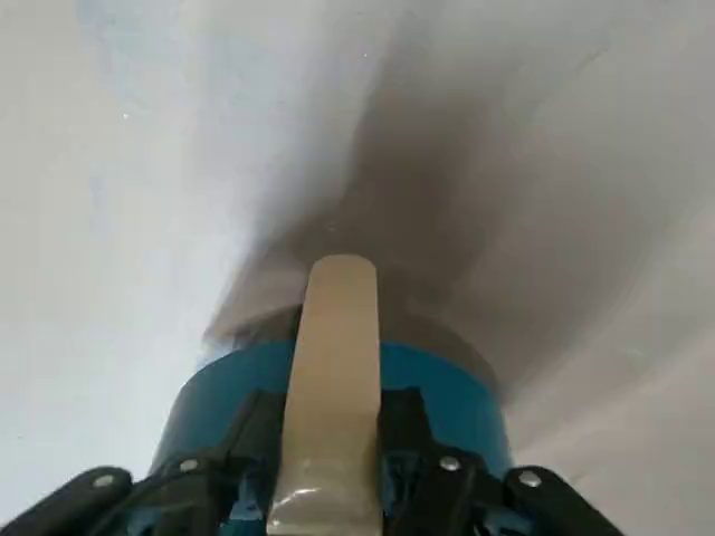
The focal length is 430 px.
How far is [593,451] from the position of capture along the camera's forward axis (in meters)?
0.340

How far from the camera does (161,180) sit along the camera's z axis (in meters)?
0.214

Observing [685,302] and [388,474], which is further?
[685,302]

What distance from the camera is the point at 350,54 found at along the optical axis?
0.576ft

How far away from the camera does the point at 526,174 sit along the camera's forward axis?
0.204 m

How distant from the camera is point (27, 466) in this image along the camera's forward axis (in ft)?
1.285

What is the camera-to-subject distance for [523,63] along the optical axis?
0.175m

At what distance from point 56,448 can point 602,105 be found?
1.539ft

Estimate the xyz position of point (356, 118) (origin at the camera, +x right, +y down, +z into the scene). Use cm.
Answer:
(-0.2, -6.8, 19.2)

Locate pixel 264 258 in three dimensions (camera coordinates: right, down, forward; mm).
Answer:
(-54, -8, 240)

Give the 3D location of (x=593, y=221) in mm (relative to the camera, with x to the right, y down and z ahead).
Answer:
(118, -26, 217)

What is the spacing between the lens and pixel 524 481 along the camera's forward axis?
3.65 inches

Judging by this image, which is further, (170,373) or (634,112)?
(170,373)

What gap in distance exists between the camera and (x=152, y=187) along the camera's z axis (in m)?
0.216

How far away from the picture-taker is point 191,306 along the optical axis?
0.867 ft

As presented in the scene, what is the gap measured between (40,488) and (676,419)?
1.834ft

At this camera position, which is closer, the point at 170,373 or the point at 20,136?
the point at 20,136

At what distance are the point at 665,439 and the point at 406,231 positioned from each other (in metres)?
0.273

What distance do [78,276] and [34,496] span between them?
322 mm

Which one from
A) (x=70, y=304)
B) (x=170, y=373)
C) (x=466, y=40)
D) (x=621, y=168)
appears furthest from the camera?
(x=170, y=373)

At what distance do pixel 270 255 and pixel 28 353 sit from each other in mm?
201

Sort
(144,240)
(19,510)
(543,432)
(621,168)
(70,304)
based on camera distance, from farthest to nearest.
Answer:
(19,510) > (543,432) > (70,304) > (144,240) > (621,168)

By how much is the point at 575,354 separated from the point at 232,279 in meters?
0.219
